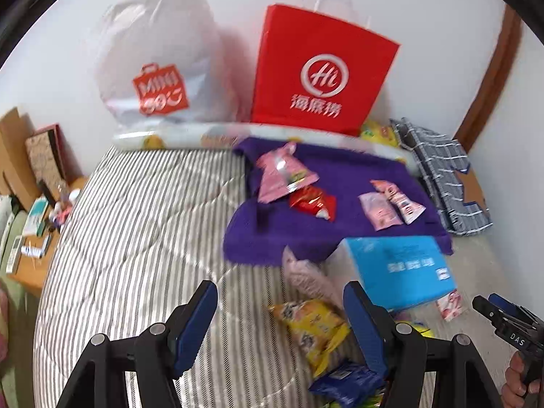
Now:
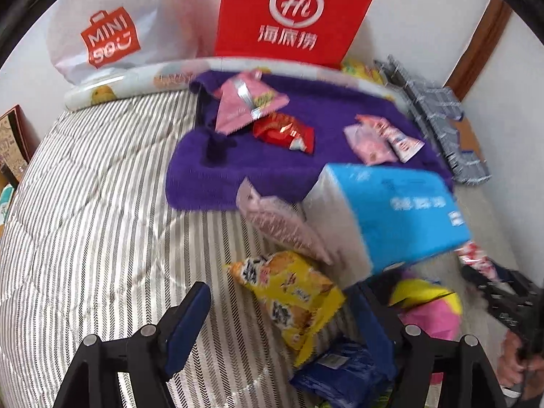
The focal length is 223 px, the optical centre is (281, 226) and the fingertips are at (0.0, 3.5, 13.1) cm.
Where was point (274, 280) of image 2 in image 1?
[305, 318]
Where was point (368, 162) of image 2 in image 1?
[377, 226]
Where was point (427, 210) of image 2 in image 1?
[417, 270]
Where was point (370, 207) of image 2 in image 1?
[372, 271]
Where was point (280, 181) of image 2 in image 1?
[310, 247]
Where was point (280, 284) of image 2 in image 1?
[309, 321]
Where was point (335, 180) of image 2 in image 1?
[349, 251]
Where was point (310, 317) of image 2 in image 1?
[327, 343]
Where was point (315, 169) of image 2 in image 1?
[336, 238]
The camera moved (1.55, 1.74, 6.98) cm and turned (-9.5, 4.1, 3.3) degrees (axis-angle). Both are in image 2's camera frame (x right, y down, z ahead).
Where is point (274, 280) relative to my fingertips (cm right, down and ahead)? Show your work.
Same point in image 1: (305, 318)
Lens distortion: too large to triangulate
Depth by eye ≈ 12.1 cm
Right of the camera = (x − centre x) × depth / focal length = (274 − 281) × 12.1 / 223 = -0.4 cm
Down from the camera = (y − centre y) × depth / focal length = (280 − 226) × 12.1 / 223 = 2.9 cm
Offset = (right, down, depth) − fingertips = (-0.4, 2.9, 12.1) − (0.0, 3.5, 13.1) = (-0.4, -0.6, -1.0) cm
Would closing now pinch that exact spot? yes
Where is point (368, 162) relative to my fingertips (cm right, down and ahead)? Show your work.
Same point in image 1: (377, 226)
Lens distortion: too large to triangulate
Depth by eye ≈ 24.3 cm
Right of the camera ≈ 10.4 cm
Down from the camera ≈ -7.7 cm
Offset = (right, down, depth) − fingertips = (10.4, -7.7, 24.3) − (0.0, 3.5, 13.1) = (10.4, -11.2, 11.2) cm
Would closing now pinch that exact spot? no
